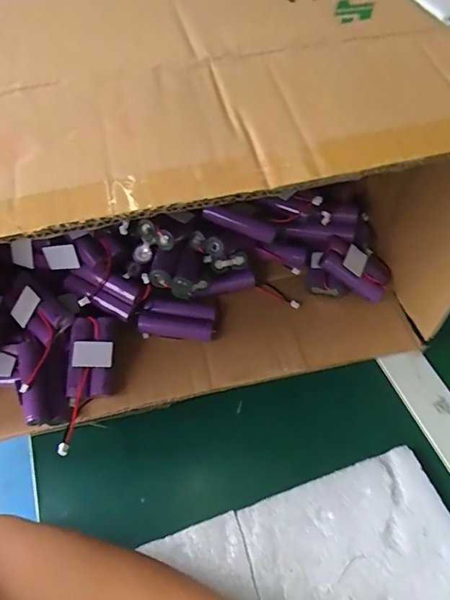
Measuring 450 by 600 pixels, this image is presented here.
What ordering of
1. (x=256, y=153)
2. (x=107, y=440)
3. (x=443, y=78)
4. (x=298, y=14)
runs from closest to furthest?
1. (x=256, y=153)
2. (x=443, y=78)
3. (x=298, y=14)
4. (x=107, y=440)

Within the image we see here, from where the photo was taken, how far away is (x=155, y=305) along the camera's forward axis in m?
0.39

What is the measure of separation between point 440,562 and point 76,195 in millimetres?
318

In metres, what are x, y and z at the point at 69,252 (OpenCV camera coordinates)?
(-0.129, -0.040, 0.361)

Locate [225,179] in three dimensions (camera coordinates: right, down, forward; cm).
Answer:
(0.0, -5.9, 21.1)

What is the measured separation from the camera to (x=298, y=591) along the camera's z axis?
0.921 ft

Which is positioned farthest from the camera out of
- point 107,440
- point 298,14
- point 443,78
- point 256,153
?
point 107,440

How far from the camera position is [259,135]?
0.22 meters

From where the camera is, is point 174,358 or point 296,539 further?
point 174,358

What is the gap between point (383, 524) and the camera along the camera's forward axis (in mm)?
300

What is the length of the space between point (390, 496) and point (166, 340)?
21.5 cm

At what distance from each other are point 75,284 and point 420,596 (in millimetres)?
342

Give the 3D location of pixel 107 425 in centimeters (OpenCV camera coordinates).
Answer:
(-9.6, 10.3, 35.6)

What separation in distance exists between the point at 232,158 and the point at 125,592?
240 millimetres

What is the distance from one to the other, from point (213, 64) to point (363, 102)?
0.290ft

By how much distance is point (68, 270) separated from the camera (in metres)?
0.37

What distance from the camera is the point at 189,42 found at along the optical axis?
0.859ft

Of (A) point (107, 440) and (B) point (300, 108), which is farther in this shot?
(A) point (107, 440)

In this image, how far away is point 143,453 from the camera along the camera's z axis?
344 mm

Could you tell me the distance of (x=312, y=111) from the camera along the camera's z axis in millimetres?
232

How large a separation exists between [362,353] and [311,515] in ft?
0.48

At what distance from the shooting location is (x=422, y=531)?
0.975 feet

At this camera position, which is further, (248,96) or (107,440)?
(107,440)
